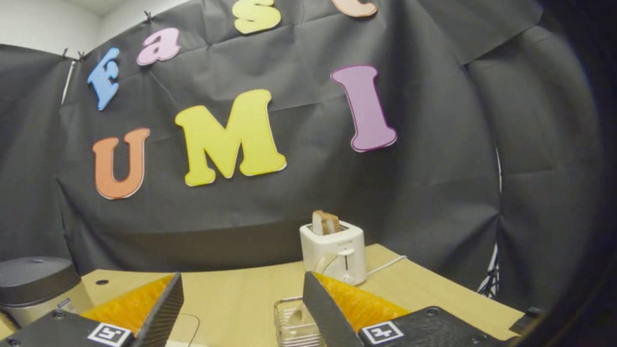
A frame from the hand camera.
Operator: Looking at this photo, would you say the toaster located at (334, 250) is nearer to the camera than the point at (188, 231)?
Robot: yes
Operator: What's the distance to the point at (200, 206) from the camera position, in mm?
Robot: 737 millimetres
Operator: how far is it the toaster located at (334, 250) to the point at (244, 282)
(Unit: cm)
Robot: 31.1 centimetres
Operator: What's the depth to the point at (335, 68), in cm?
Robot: 75.8 centimetres
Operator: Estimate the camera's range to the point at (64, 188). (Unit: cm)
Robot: 68.2 centimetres
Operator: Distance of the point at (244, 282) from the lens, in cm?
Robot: 63.1 centimetres
